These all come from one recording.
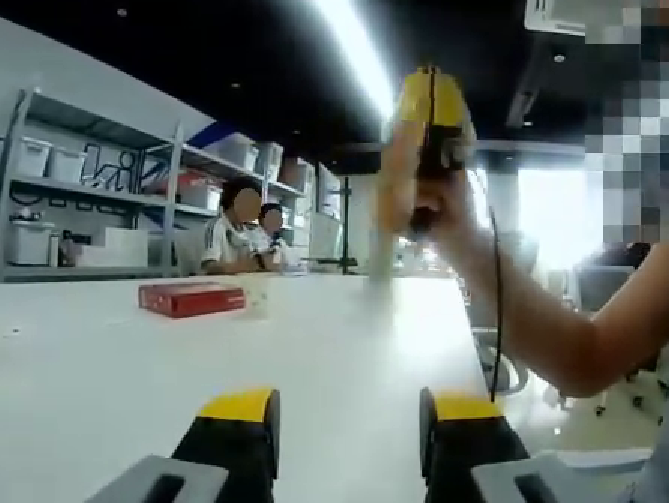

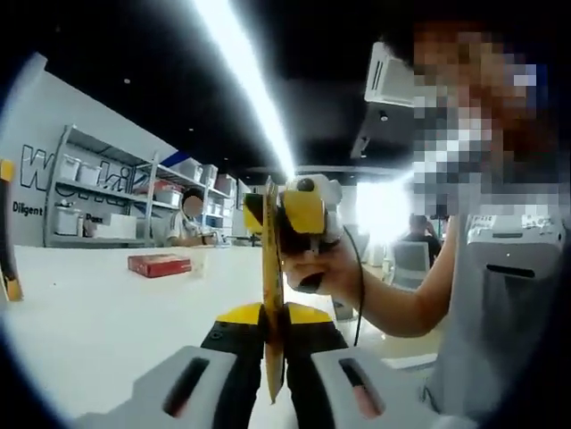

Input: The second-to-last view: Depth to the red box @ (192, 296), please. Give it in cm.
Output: 62.1
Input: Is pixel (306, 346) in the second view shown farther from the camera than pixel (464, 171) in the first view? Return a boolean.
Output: false
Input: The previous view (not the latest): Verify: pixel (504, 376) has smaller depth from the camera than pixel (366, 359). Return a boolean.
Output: false
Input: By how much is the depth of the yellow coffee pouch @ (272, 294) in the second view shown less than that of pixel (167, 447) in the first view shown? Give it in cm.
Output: 8.2
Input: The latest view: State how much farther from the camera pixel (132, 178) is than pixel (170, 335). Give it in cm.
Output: 201.1
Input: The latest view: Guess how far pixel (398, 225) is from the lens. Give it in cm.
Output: 395.8
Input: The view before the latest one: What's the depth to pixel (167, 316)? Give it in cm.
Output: 58.8
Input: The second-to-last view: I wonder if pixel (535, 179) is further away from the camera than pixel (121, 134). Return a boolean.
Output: true
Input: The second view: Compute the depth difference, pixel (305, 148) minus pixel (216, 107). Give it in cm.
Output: 126.3
